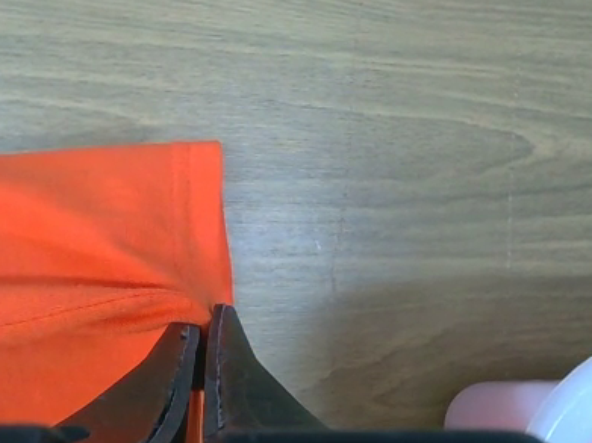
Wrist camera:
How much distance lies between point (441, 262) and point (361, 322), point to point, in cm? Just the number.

4.1

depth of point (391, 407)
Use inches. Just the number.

9.4

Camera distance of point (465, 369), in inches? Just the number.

9.7

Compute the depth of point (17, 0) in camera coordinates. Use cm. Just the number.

20.4

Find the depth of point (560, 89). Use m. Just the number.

0.260

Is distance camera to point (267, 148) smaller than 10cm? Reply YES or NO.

NO

